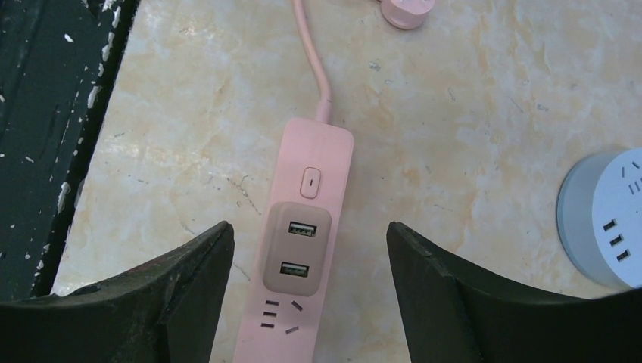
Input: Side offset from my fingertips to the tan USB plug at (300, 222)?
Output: About 0.8 cm to the left, I think.
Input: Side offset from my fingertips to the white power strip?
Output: About 20.5 cm to the right, I think.
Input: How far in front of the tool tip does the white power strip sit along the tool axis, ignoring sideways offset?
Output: About 6.4 cm along the axis.
